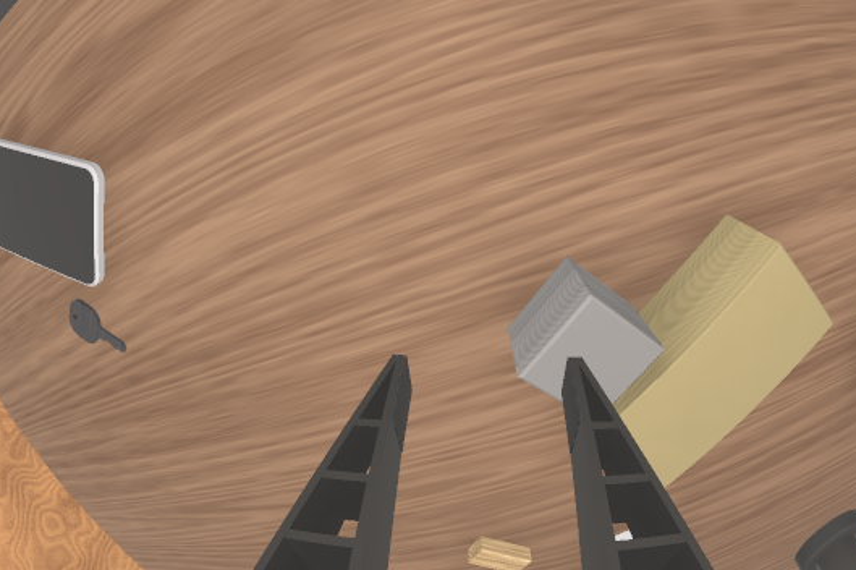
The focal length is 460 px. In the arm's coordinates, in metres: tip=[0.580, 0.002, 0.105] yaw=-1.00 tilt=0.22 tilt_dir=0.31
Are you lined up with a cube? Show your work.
Cube: pixel (581, 331)
Going straight down, the gripper lands at: (479, 288)
Error right in the image: about 0.037 m
Error up in the image: about 0.001 m
Image right, in the arm's axes = (cos(yaw), sin(yaw)) = (cos(-1.00), sin(-1.00)) = (0.540, -0.841)
Image up, in the arm's axes = (-sin(yaw), cos(yaw)) = (0.841, 0.540)
Move = error right * image right + error up * image up = 0.037 * (0.540, -0.841) + 0.001 * (0.841, 0.540) = (0.021, -0.031) m
New position = tip + move = (0.580, 0.002) + (0.021, -0.031) = (0.601, -0.029) m
Length of the move = sqrt(0.021^2 + (-0.031)^2) = 0.037 m
Lined up (within 0.02 m)? 0.037 >= 0.02, so no
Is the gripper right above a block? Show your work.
Block: pixel (499, 554)
Going straight down, the gripper lands at: (479, 288)
Error right in the image: about 0.013 m
Error up in the image: about -0.188 m
Image right, in the arm's axes = (cos(yaw), sin(yaw)) = (cos(-1.00), sin(-1.00)) = (0.540, -0.841)
Image up, in the arm's axes = (-sin(yaw), cos(yaw)) = (0.841, 0.540)
Move = error right * image right + error up * image up = 0.013 * (0.540, -0.841) + (-0.188) * (0.841, 0.540) = (-0.151, -0.112) m
New position = tip + move = (0.580, 0.002) + (-0.151, -0.112) = (0.429, -0.110) m
Length of the move = sqrt((-0.151)^2 + (-0.112)^2) = 0.188 m
Lined up (within 0.02 m)? 0.188 >= 0.02, so no
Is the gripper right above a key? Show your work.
Key: pixel (91, 326)
Going straight down, the gripper lands at: (479, 288)
Error right in the image: about -0.230 m
Error up in the image: about -0.019 m
Image right, in the arm's axes = (cos(yaw), sin(yaw)) = (cos(-1.00), sin(-1.00)) = (0.540, -0.841)
Image up, in the arm's axes = (-sin(yaw), cos(yaw)) = (0.841, 0.540)
Move = error right * image right + error up * image up = -0.230 * (0.540, -0.841) + (-0.019) * (0.841, 0.540) = (-0.140, 0.183) m
New position = tip + move = (0.580, 0.002) + (-0.140, 0.183) = (0.440, 0.185) m
Length of the move = sqrt((-0.140)^2 + 0.183^2) = 0.230 m
Lined up (within 0.02 m)? 0.230 >= 0.02, so no
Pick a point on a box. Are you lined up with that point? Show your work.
Box: pixel (719, 345)
Going straight down, the gripper lands at: (479, 288)
Error right in the image: about 0.096 m
Error up in the image: about -0.007 m
Image right, in the arm's axes = (cos(yaw), sin(yaw)) = (cos(-1.00), sin(-1.00)) = (0.540, -0.841)
Image up, in the arm's axes = (-sin(yaw), cos(yaw)) = (0.841, 0.540)
Move = error right * image right + error up * image up = 0.096 * (0.540, -0.841) + (-0.007) * (0.841, 0.540) = (0.046, -0.085) m
New position = tip + move = (0.580, 0.002) + (0.046, -0.085) = (0.626, -0.083) m
Length of the move = sqrt(0.046^2 + (-0.085)^2) = 0.097 m
Lined up (within 0.02 m)? 0.097 >= 0.02, so no
